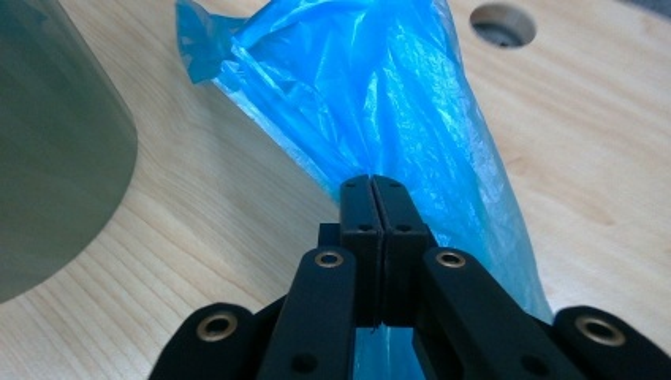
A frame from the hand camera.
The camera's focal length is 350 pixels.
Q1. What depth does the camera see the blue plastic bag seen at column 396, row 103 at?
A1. 154 mm.

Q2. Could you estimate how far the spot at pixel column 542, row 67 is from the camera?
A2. 244 mm.

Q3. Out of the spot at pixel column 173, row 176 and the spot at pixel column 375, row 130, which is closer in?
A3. The spot at pixel column 375, row 130.

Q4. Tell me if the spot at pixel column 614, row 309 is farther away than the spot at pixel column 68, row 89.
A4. Yes.

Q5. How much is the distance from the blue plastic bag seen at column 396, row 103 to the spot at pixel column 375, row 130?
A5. 17 mm.

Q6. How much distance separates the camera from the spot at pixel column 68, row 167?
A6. 154 mm.

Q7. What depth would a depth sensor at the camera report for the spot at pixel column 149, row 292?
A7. 174 mm.

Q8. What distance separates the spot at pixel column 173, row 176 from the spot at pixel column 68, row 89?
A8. 69 mm.

